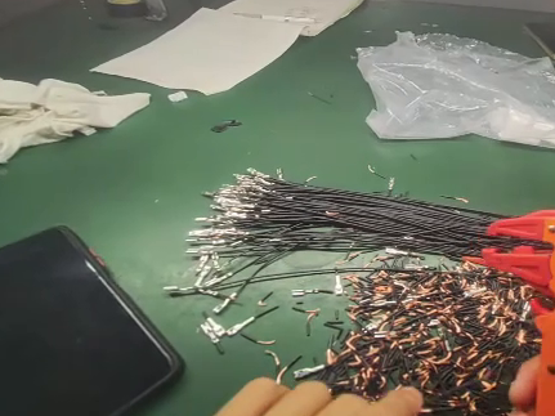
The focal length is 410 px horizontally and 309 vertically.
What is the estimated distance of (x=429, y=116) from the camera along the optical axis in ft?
1.255

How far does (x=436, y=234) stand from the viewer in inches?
12.53

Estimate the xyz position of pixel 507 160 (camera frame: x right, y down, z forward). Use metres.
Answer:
(0.223, -0.054, 0.365)

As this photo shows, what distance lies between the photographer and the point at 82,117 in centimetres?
45.0

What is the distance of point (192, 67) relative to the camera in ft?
1.760

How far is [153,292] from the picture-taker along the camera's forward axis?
13.57 inches

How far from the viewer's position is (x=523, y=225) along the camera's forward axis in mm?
194

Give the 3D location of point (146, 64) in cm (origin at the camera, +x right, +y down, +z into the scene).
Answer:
(-16.0, -23.9, 55.6)

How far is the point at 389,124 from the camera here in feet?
1.307

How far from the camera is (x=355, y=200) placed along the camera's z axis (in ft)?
1.142

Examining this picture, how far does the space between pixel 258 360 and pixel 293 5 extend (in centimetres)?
66.9

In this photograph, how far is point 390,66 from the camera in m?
0.421

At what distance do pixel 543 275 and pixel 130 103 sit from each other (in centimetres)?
45.5

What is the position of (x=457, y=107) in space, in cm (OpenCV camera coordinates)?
(17.2, -13.0, 37.0)
